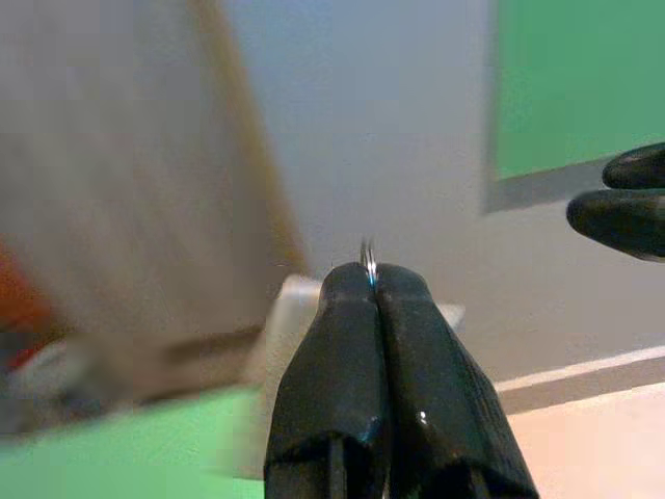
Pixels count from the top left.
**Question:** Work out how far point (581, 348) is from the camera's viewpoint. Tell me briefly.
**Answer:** The depth of point (581, 348) is 831 millimetres.

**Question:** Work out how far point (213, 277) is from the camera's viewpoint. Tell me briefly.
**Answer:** The depth of point (213, 277) is 803 millimetres.

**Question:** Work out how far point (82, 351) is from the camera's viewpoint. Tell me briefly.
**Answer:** The depth of point (82, 351) is 901 millimetres.

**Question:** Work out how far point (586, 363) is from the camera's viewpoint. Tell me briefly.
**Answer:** The depth of point (586, 363) is 856 millimetres.

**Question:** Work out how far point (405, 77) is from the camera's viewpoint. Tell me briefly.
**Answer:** The depth of point (405, 77) is 507 millimetres.

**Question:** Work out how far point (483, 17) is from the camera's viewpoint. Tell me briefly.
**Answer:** The depth of point (483, 17) is 475 millimetres.

